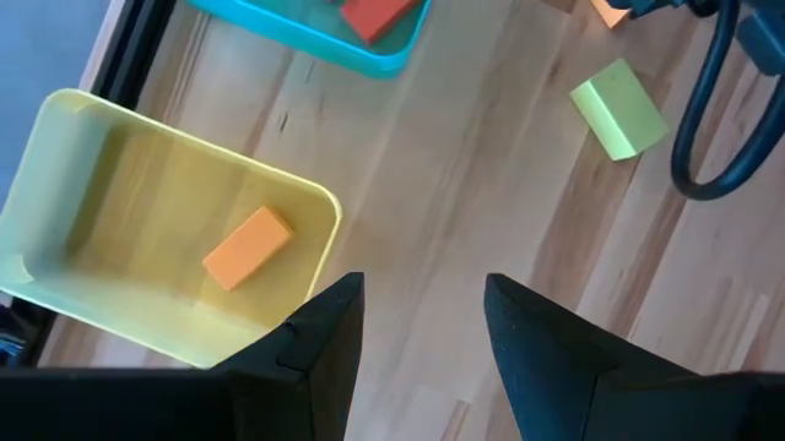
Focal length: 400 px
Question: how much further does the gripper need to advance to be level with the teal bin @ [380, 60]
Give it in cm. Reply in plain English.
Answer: The along-axis distance from the fingertips to the teal bin @ [380, 60] works out to 15.1 centimetres.

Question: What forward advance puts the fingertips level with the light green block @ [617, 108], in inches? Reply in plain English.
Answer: Along where the gripper points, the separation between its tips and the light green block @ [617, 108] is 6.9 inches.

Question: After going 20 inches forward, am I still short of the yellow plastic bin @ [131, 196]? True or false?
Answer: False.

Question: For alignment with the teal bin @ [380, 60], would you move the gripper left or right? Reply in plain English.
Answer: The lateral correction needed for the teal bin @ [380, 60] is to the left.

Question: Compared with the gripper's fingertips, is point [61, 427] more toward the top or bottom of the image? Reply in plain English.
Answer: Point [61, 427] is closer to the bottom edge than the gripper's fingertips.

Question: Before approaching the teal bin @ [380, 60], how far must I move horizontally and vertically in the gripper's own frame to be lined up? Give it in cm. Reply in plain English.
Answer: The in-plane displacement from the gripper axis to the teal bin @ [380, 60] amounts to 1.9 centimetres to the left and 6.6 centimetres up.

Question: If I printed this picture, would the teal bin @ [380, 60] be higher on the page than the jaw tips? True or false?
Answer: True.

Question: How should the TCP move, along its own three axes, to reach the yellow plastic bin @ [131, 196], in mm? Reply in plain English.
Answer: In the gripper's frame, the offset from the fingertips to the yellow plastic bin @ [131, 196] is 206 millimetres to the left, 25 millimetres down and 184 millimetres forward.

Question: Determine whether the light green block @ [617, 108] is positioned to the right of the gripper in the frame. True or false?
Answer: True.

